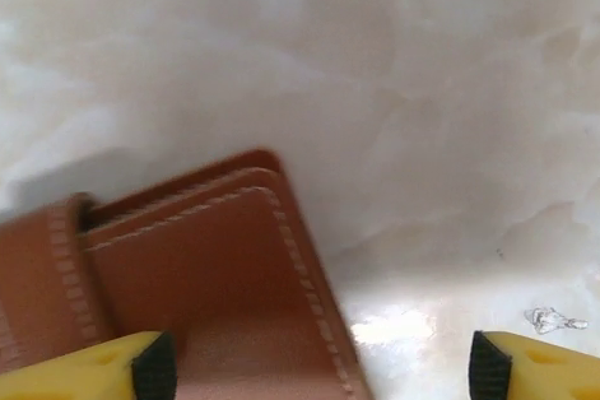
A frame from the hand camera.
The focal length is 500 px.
Relative to the gripper, is the brown leather bifold card holder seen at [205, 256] on the left? Return a boolean.
True
How deep is the brown leather bifold card holder relative to the fingertips, in the gripper's pointing direction?
1.3cm ahead.
